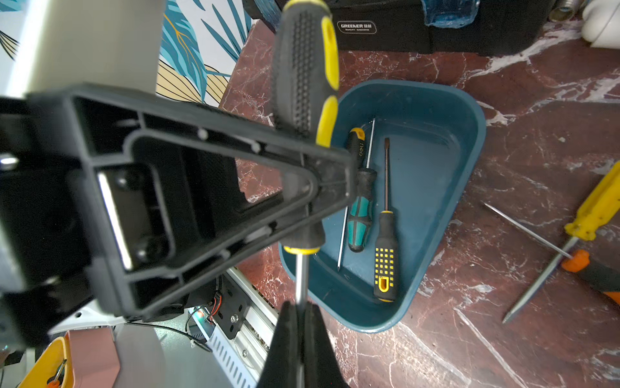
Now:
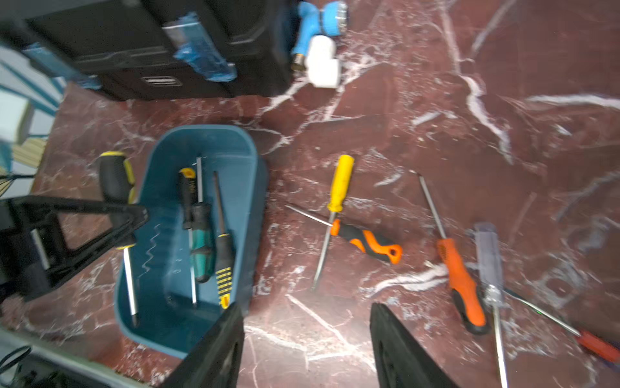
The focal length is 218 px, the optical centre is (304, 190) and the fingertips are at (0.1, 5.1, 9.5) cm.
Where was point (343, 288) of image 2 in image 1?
[557, 343]
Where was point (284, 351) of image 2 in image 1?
[437, 368]
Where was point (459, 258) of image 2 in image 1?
out of view
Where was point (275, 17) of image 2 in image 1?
out of view
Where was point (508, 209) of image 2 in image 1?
out of view
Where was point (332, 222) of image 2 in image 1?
[572, 253]
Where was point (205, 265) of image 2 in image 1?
[363, 236]
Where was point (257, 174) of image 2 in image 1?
[477, 156]
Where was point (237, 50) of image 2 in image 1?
out of view
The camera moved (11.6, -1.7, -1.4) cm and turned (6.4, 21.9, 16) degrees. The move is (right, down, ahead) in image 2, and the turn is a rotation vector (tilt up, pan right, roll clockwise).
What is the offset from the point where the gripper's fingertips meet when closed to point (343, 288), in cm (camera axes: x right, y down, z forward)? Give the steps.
In image 1: (557, 343)
Lens distortion: small
With the camera's turn undone = (557, 343) rotated by (-6.4, -21.9, -16) degrees = (449, 279)
Disparity in x = 449 - 343 = 106 px
Pixels from centre = 449 - 304 = 145 px
Depth = (focal length · move right - pixels from centre · move ahead) / disparity = (218 · 11.6 - 145 · (-1.4)) / 106 = (2528.8 - (-203)) / 106 = 2731.8 / 106 = 25.8 cm
Right of the camera ≈ 4.6 cm
Down from the camera ≈ 10.7 cm
From the fingertips = (right, down, depth) - fingertips = (4.6, 10.7, 25.8) - (0.1, 5.1, 9.5) = (4.5, 5.6, 16.3) cm
Would the fingertips close on that exact spot? no
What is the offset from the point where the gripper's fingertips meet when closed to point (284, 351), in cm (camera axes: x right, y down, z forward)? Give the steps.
In image 1: (437, 368)
Lens distortion: small
With the camera's turn undone = (437, 368) rotated by (-6.4, -21.9, -16) degrees = (388, 345)
Disparity in x = 388 - 284 = 104 px
Pixels from centre = 388 - 304 = 84 px
Depth = (focal length · move right - pixels from centre · move ahead) / disparity = (218 · 11.6 - 84 · (-1.4)) / 104 = (2528.8 - (-117.6)) / 104 = 2646.4 / 104 = 25.4 cm
Right of the camera ≈ -2.3 cm
Down from the camera ≈ 17.4 cm
From the fingertips = (right, down, depth) - fingertips = (-2.3, 17.4, 25.4) - (0.1, 5.1, 9.5) = (-2.4, 12.3, 15.9) cm
Would the fingertips close on that exact spot? no
